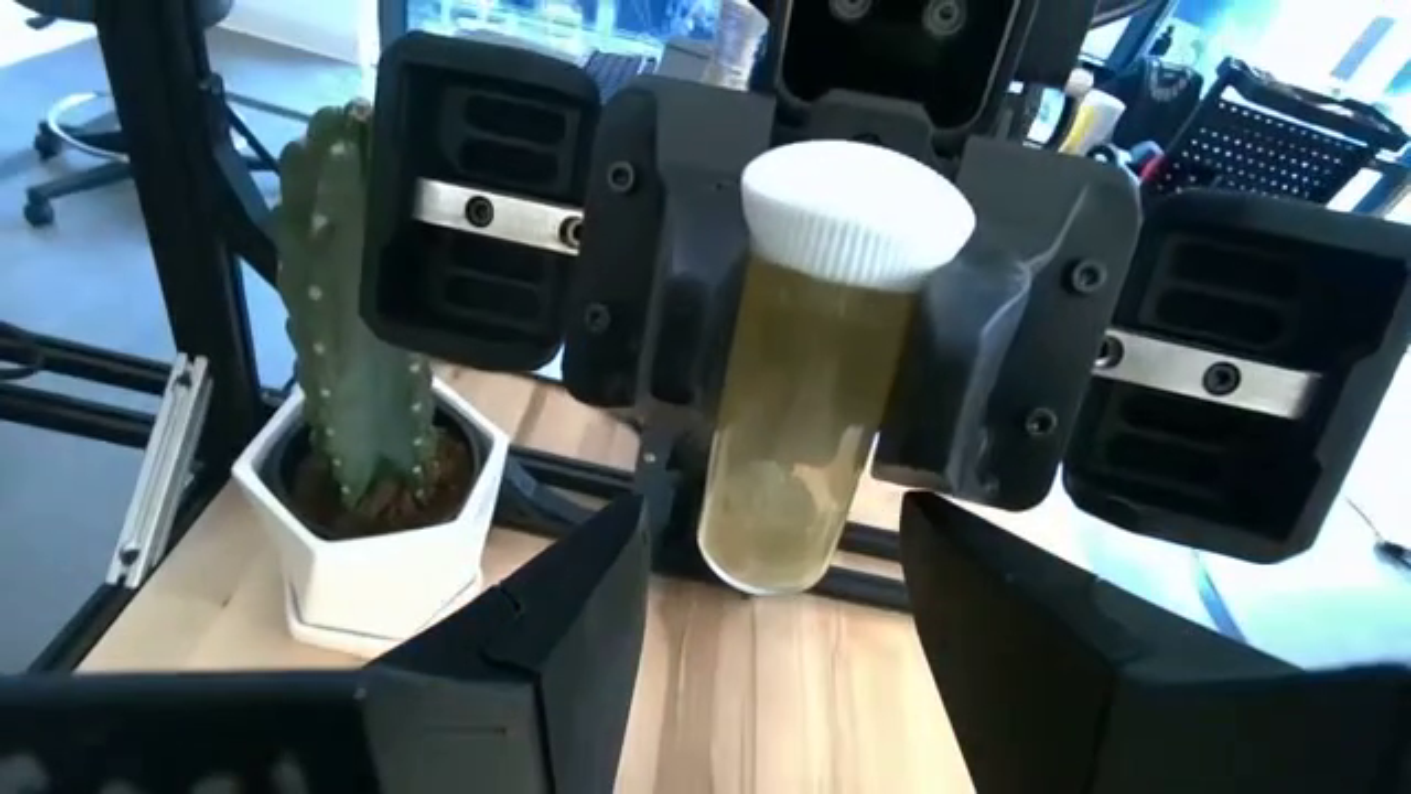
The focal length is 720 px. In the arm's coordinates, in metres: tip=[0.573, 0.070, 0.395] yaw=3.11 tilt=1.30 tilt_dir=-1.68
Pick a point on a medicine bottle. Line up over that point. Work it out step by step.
Medicine bottle: pixel (814, 376)
Spot straight below the gripper: (787, 519)
Gap right in the picture ≈ -0.005 m (as if seen from straight overhead; perspective puts the point's pixel right of the landing spot)
Gap up in the picture ≈ 0.000 m
Picture right, in the arm's axes = (cos(yaw), sin(yaw)) = (cos(3.11), sin(3.11)) = (-1.000, 0.032)
Picture up, in the arm's axes = (-sin(yaw), cos(yaw)) = (-0.032, -1.000)
Move = gap right × picture right + gap up × picture up = -0.005 × (-1.000, 0.032) + 0.000 × (-0.032, -1.000) = (0.005, 0.000) m
Target = tip + move = (0.573, 0.070) + (0.005, 0.000) = (0.578, 0.070) m
Length of the move = √(0.005² + 0.000²) = 0.005 m
Lined up before the move (within 0.02 m)? 0.005 < 0.02, so yes
